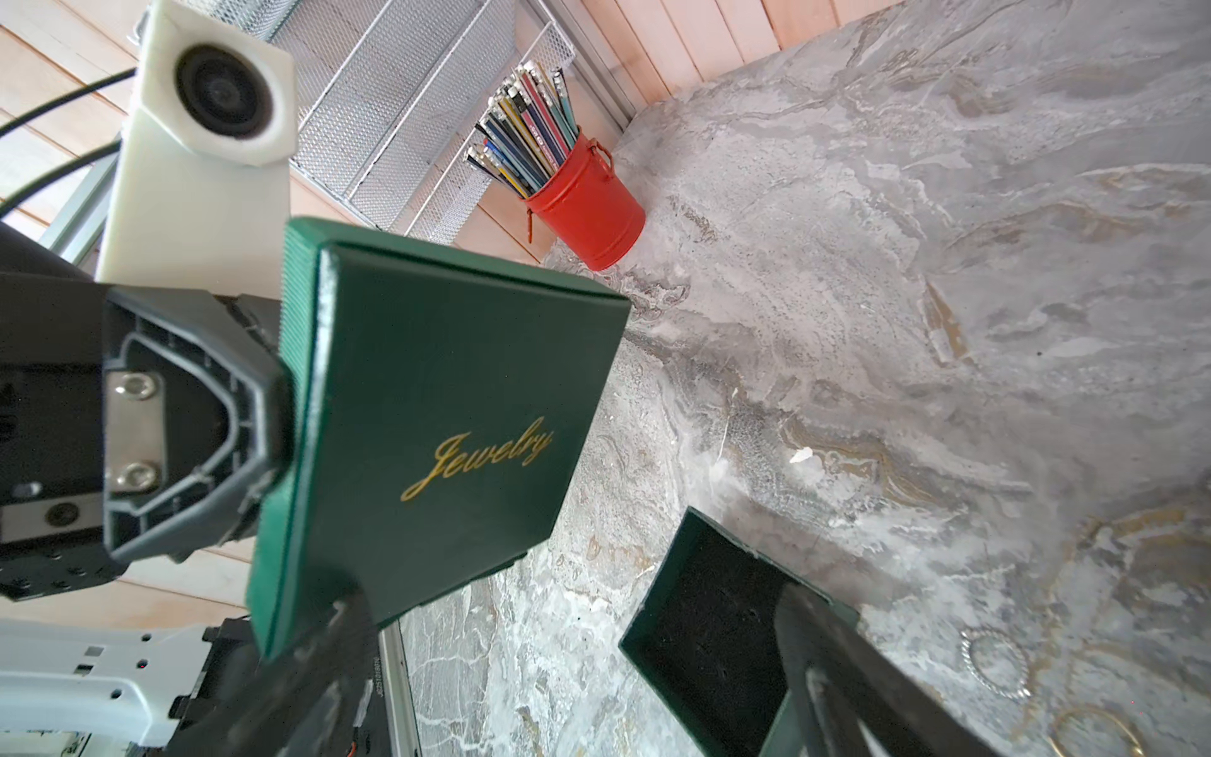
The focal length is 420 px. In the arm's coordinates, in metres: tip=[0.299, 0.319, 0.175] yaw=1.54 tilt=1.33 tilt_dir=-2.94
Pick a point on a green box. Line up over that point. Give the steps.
Green box: at (700, 642)
Spot straight below the gripper: (841, 713)
Offset right in the picture ≈ -0.051 m
Offset up in the picture ≈ 0.029 m
Picture right, in the arm's axes = (cos(yaw), sin(yaw)) = (cos(1.54), sin(1.54)) = (0.031, 1.000)
Picture up, in the arm's axes = (-sin(yaw), cos(yaw)) = (-1.000, 0.031)
Move = offset right × picture right + offset up × picture up = -0.051 × (0.031, 1.000) + 0.029 × (-1.000, 0.031) = (-0.031, -0.050) m
Goal = tip + move = (0.299, 0.319) + (-0.031, -0.050) = (0.268, 0.269) m
Length of the move = √((-0.031)² + (-0.050)²) = 0.059 m
Lined up already (within 0.02 m)? 0.059 ≥ 0.02, so no
